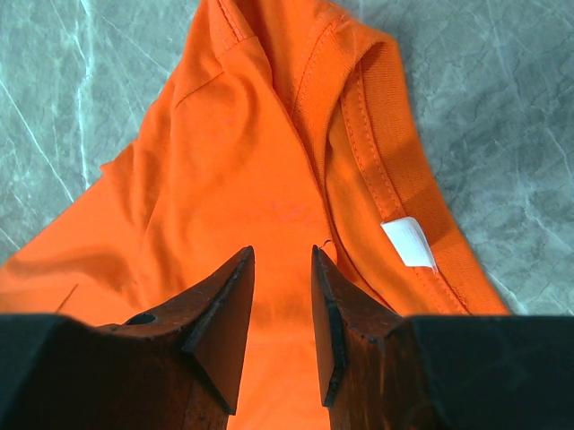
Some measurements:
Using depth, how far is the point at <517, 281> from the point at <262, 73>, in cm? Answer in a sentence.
distance from the point at <517, 281> to the point at <262, 73> is roughly 15.1 cm

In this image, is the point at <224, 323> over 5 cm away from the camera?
yes

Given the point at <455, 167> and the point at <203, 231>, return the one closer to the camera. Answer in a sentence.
In the comparison between the point at <455, 167> and the point at <203, 231>, the closer to the camera is the point at <455, 167>.

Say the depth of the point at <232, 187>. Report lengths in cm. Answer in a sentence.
From the lens, the point at <232, 187> is about 19.6 cm away.

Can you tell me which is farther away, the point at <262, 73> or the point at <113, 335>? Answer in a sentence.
As for the point at <262, 73> and the point at <113, 335>, the farther away is the point at <262, 73>.

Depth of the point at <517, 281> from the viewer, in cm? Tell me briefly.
The depth of the point at <517, 281> is 16.4 cm.

